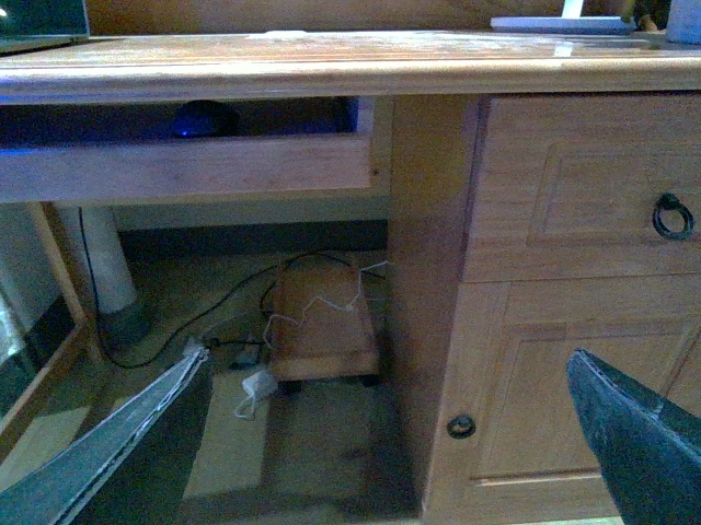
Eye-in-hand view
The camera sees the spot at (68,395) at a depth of 103cm.
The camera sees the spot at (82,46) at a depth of 52cm.
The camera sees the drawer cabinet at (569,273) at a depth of 47cm.
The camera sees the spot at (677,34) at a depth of 48cm.
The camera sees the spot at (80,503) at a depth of 6cm.
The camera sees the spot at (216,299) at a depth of 136cm.
